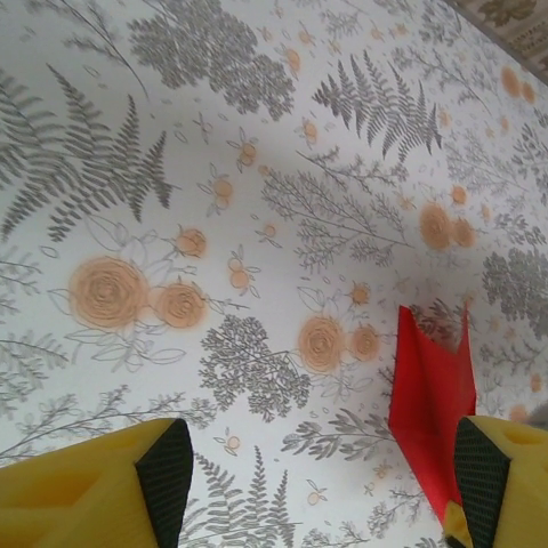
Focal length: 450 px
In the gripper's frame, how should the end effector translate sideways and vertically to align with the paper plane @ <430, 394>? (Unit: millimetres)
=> Move 94 mm to the right and 178 mm down.
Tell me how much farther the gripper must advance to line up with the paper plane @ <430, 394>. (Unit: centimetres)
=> Close to 21.9 cm.
